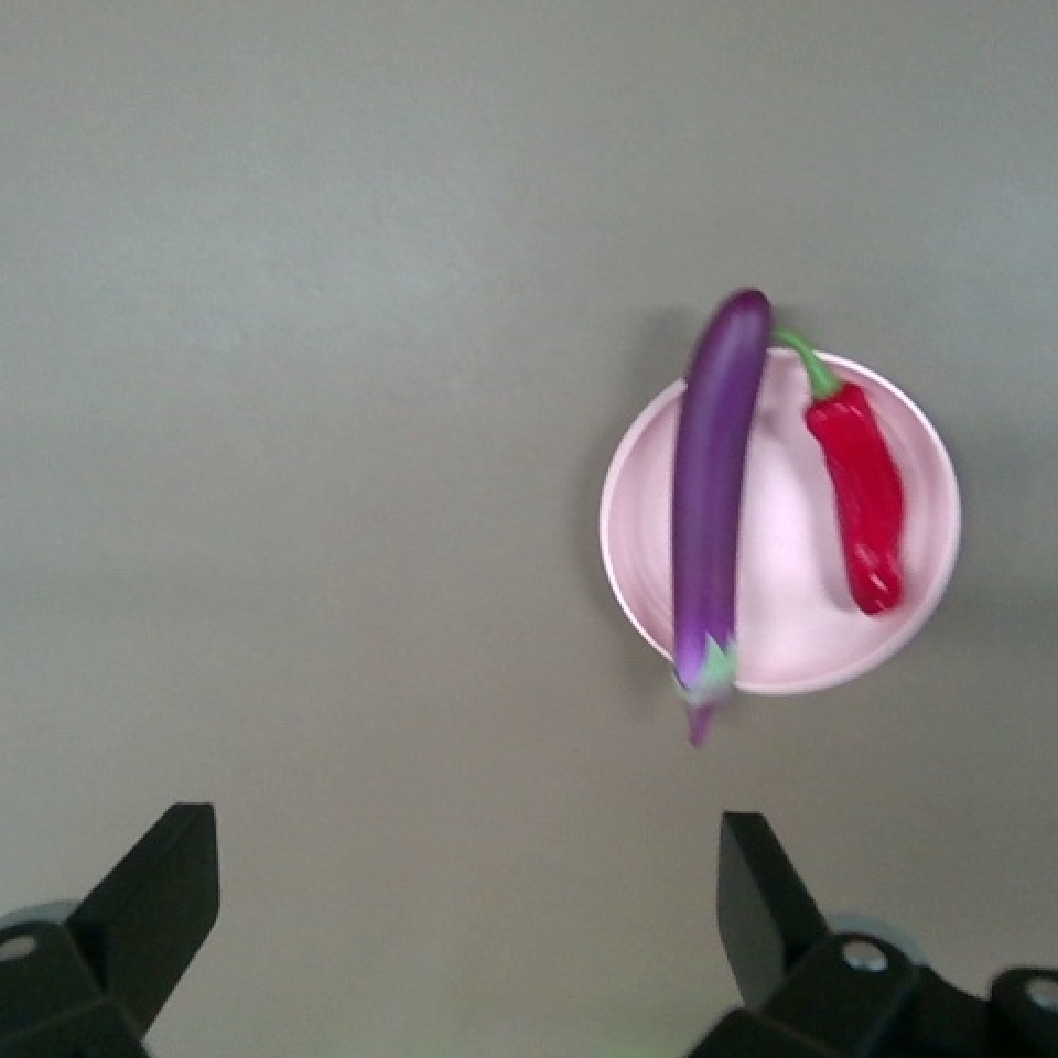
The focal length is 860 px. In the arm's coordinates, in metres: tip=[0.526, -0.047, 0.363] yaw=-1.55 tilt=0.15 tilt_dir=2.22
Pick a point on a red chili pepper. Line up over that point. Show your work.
Red chili pepper: at (862, 477)
Spot straight below the gripper: (578, 534)
Error right in the picture ≈ 0.155 m
Error up in the picture ≈ 0.040 m
Picture right, in the arm's axes = (cos(yaw), sin(yaw)) = (cos(-1.55), sin(-1.55)) = (0.021, -1.000)
Picture up, in the arm's axes = (-sin(yaw), cos(yaw)) = (1.000, 0.021)
Move = error right × picture right + error up × picture up = 0.155 × (0.021, -1.000) + 0.040 × (1.000, 0.021) = (0.043, -0.154) m
New position = tip + move = (0.526, -0.047) + (0.043, -0.154) = (0.569, -0.201) m
Length of the move = √(0.043² + (-0.154)²) = 0.160 m
Lined up to begin with (within 0.02 m)? 0.160 ≥ 0.02, so no
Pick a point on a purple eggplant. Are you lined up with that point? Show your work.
Purple eggplant: at (717, 486)
Spot straight below the gripper: (578, 534)
Error right in the picture ≈ 0.076 m
Error up in the picture ≈ 0.037 m
Picture right, in the arm's axes = (cos(yaw), sin(yaw)) = (cos(-1.55), sin(-1.55)) = (0.021, -1.000)
Picture up, in the arm's axes = (-sin(yaw), cos(yaw)) = (1.000, 0.021)
Move = error right × picture right + error up × picture up = 0.076 × (0.021, -1.000) + 0.037 × (1.000, 0.021) = (0.039, -0.075) m
New position = tip + move = (0.526, -0.047) + (0.039, -0.075) = (0.565, -0.122) m
Length of the move = √(0.039² + (-0.075)²) = 0.085 m
Lined up (within 0.02 m)? 0.085 ≥ 0.02, so no
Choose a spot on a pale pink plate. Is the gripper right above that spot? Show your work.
Pale pink plate: at (781, 627)
Spot straight below the gripper: (578, 534)
Error right in the picture ≈ 0.122 m
Error up in the picture ≈ -0.056 m
Picture right, in the arm's axes = (cos(yaw), sin(yaw)) = (cos(-1.55), sin(-1.55)) = (0.021, -1.000)
Picture up, in the arm's axes = (-sin(yaw), cos(yaw)) = (1.000, 0.021)
Move = error right × picture right + error up × picture up = 0.122 × (0.021, -1.000) + (-0.056) × (1.000, 0.021) = (-0.053, -0.123) m
New position = tip + move = (0.526, -0.047) + (-0.053, -0.123) = (0.473, -0.170) m
Length of the move = √((-0.053)² + (-0.123)²) = 0.134 m
Lined up (within 0.02 m)? 0.134 ≥ 0.02, so no
